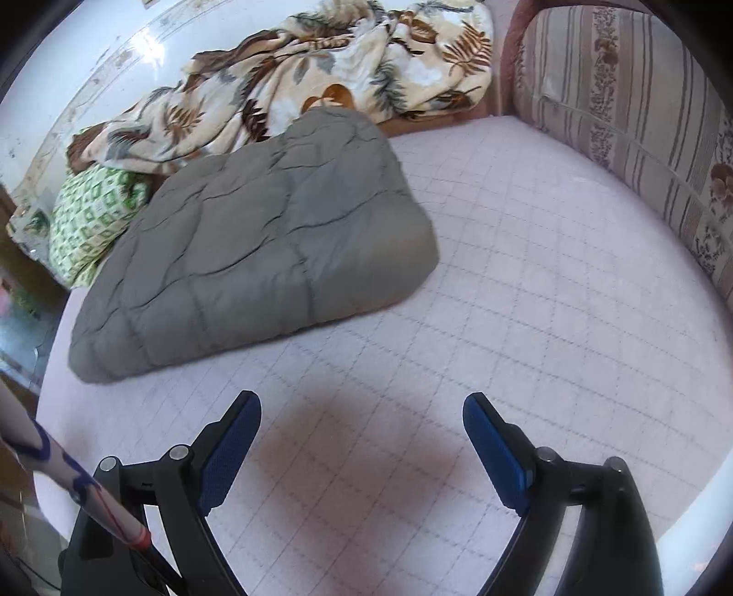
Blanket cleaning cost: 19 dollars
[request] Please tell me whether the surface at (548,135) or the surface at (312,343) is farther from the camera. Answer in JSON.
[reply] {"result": "surface at (548,135)"}
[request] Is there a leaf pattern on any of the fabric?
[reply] Yes, there is.
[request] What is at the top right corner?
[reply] A striped, floral-patterned cushion or backrest
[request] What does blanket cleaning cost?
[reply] 19 dollars
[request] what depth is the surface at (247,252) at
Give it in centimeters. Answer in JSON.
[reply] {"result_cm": 19.3}
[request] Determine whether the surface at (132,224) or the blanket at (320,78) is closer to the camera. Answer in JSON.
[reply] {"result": "surface at (132,224)"}
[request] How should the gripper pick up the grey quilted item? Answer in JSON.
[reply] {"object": "grey quilted item", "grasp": "pinch a thick fold at the edge", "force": "gentle but firm", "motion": "lift slowly so it stays folded"}
